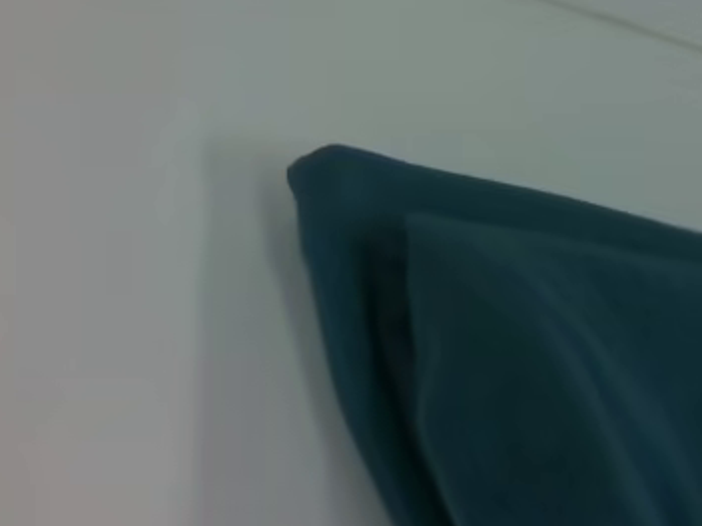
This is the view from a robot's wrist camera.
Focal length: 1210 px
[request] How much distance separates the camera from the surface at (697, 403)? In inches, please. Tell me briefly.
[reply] Roughly 10.3 inches from the viewpoint.
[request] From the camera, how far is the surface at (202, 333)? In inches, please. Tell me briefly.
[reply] The depth is 9.2 inches.
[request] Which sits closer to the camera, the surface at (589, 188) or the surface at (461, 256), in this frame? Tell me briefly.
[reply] Pretty sure it's the surface at (461, 256).
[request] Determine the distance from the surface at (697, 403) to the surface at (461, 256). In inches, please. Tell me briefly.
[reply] 2.4 inches
